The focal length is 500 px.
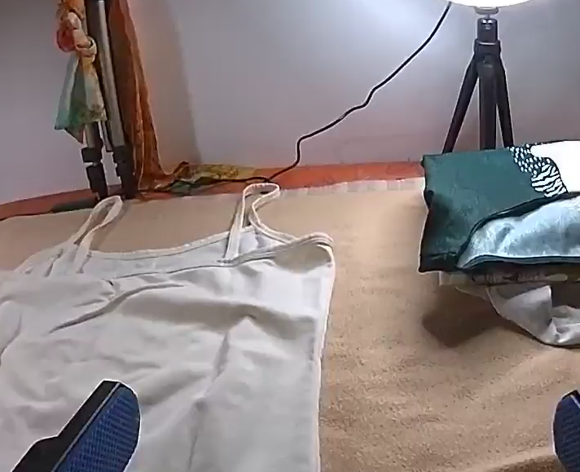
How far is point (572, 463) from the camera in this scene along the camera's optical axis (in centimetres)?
8.8

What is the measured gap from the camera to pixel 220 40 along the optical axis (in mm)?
620

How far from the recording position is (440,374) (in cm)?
31.9

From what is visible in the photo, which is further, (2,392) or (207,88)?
(207,88)

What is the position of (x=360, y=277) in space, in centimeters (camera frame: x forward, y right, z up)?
(43.1, 6.1, -3.6)

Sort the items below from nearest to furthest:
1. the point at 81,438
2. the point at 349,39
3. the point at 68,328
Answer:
the point at 81,438, the point at 68,328, the point at 349,39

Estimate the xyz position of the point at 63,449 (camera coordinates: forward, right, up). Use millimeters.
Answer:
(80, -42, -38)

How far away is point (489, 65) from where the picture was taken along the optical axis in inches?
20.96

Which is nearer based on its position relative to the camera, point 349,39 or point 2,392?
point 2,392

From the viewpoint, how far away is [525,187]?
428 millimetres

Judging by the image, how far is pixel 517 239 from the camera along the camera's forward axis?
36.7 centimetres

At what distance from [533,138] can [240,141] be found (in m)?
0.406

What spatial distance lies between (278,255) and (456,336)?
0.598ft

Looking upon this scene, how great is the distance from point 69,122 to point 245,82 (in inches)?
9.59

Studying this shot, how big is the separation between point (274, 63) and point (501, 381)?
481mm

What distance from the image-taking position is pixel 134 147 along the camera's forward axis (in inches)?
25.78

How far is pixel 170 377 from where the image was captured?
0.343m

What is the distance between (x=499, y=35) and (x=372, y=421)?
0.512m

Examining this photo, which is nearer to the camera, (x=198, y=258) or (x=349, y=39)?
(x=198, y=258)

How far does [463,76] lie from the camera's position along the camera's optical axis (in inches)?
23.38

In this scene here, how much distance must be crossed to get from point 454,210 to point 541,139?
35.1 cm

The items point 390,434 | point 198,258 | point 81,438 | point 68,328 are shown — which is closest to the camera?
point 81,438

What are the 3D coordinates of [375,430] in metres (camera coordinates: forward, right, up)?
(0.288, 0.050, -0.119)
